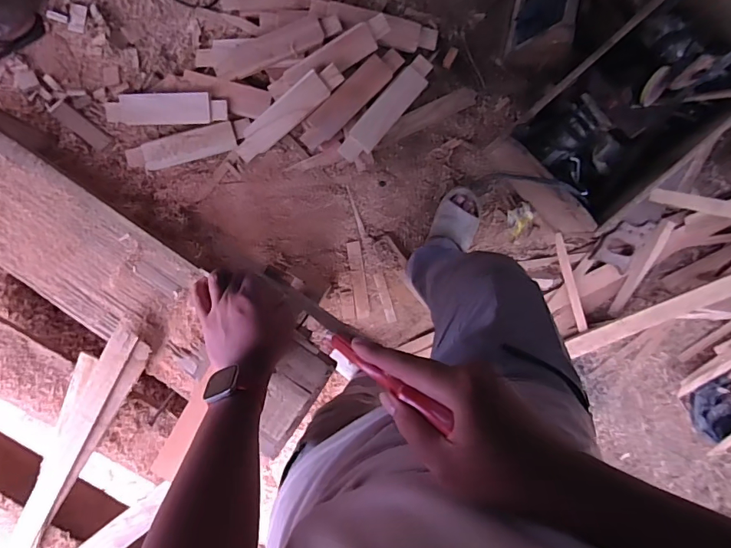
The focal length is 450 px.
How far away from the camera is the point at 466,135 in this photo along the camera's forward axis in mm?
1276

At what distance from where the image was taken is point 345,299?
1.28 metres

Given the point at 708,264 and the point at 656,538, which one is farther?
the point at 708,264

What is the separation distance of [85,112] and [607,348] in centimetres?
158.4

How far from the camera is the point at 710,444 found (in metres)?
1.24

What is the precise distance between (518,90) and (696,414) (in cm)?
98.4

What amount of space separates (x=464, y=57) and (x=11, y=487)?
4.448 ft

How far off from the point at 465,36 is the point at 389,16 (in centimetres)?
23.1

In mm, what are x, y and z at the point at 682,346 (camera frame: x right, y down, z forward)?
(859, 196, 1301)

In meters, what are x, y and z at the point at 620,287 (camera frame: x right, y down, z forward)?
(0.697, 0.037, 1.299)

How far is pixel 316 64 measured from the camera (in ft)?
3.81

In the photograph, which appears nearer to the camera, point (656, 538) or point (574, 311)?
point (656, 538)

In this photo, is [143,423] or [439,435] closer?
[439,435]

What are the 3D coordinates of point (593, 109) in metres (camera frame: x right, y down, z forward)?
(0.508, -0.371, 1.048)

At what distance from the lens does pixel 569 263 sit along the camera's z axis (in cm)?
128.2

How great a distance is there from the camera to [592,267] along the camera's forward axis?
129.6 centimetres

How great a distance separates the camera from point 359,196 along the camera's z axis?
126.6 centimetres

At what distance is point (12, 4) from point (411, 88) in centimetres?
104.4

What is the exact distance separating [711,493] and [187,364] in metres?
1.39

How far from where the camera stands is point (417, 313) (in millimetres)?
1331

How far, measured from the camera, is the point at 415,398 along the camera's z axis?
0.33m

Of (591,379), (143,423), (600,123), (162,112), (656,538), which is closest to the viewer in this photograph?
(656,538)

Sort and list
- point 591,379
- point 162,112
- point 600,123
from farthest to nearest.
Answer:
point 591,379, point 162,112, point 600,123
